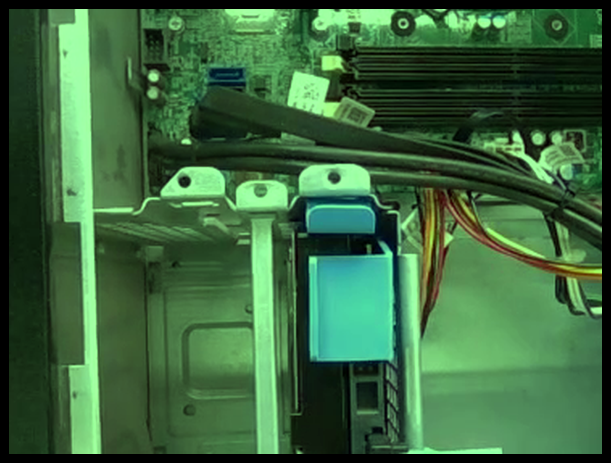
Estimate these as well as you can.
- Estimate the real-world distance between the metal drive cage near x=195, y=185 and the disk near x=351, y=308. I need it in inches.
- About 2 inches
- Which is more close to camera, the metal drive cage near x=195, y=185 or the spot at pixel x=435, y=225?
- The metal drive cage near x=195, y=185
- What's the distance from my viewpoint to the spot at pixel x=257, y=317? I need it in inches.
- About 6 inches
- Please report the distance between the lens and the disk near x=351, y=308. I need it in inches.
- About 6 inches
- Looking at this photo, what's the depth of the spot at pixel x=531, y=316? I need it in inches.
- About 12 inches
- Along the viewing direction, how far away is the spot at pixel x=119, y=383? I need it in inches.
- About 10 inches
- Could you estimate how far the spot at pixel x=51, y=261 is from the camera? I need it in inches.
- About 6 inches
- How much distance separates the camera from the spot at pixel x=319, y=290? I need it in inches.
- About 6 inches
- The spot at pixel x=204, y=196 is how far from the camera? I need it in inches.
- About 6 inches
